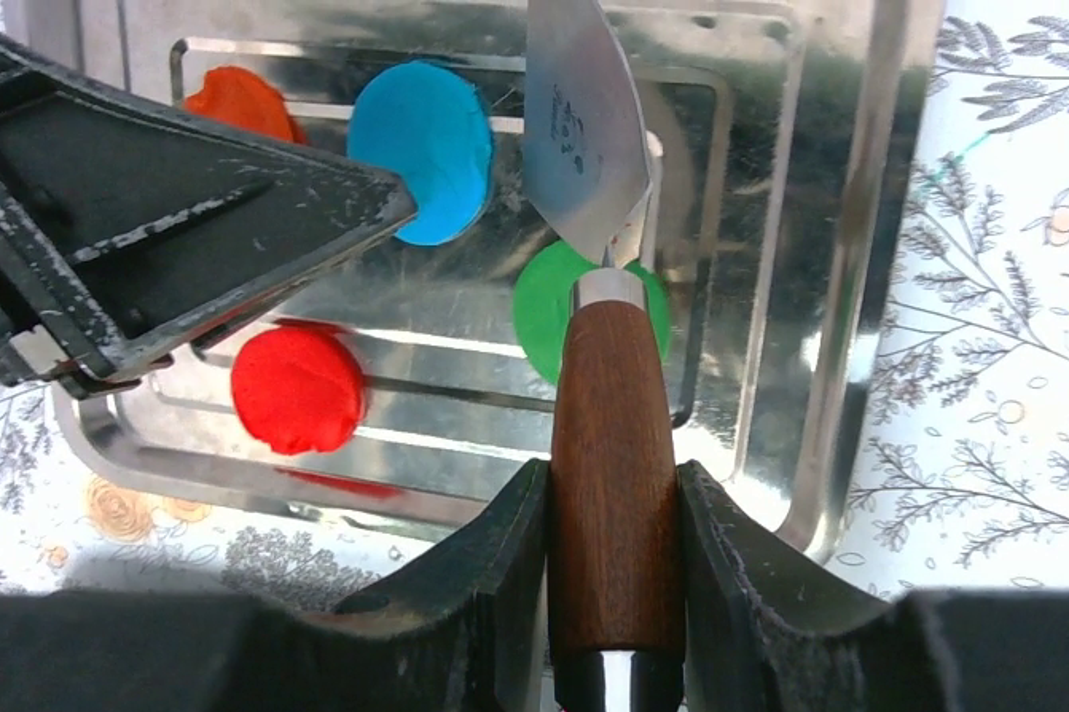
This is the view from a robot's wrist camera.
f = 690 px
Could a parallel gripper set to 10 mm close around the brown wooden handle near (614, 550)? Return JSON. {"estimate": false}
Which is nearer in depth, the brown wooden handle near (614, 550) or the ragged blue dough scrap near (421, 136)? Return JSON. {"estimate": "brown wooden handle"}
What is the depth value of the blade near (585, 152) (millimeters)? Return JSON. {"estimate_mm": 203}
